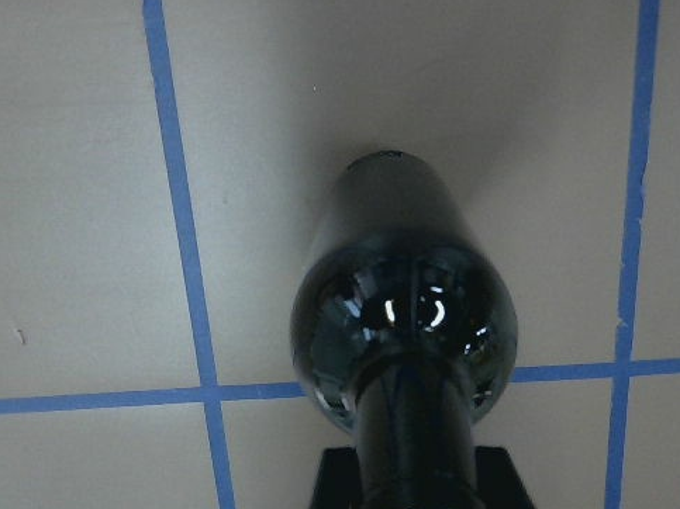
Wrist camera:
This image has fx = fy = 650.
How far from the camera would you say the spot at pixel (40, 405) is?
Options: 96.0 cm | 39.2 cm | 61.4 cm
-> 39.2 cm
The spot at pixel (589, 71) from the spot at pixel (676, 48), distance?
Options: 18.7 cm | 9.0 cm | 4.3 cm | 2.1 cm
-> 4.3 cm
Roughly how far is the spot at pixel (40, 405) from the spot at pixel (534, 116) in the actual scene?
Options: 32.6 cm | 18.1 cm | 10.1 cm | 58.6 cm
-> 32.6 cm
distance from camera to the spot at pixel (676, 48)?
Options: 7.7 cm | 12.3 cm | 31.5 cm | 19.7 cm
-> 31.5 cm
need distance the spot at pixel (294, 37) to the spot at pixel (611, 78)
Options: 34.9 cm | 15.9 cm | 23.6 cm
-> 15.9 cm
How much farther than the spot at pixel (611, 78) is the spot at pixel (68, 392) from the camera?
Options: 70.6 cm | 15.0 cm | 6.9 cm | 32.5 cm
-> 6.9 cm
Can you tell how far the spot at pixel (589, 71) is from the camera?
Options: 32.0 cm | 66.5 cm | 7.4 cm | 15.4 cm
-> 32.0 cm
